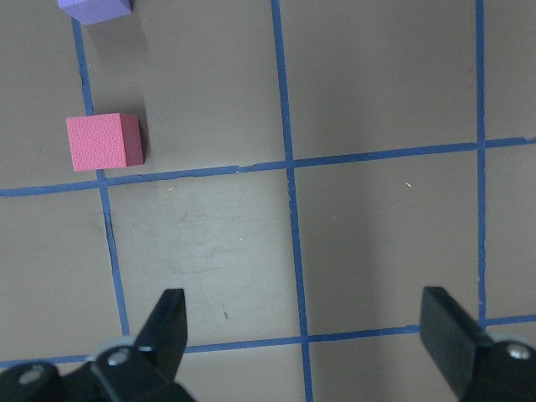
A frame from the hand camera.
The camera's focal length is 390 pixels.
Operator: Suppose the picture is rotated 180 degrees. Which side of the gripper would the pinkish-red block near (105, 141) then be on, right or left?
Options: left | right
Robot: right
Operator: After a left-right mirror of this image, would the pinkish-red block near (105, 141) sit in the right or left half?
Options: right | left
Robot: right
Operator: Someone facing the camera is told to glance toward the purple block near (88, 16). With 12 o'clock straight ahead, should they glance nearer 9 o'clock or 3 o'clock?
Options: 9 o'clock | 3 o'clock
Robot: 3 o'clock
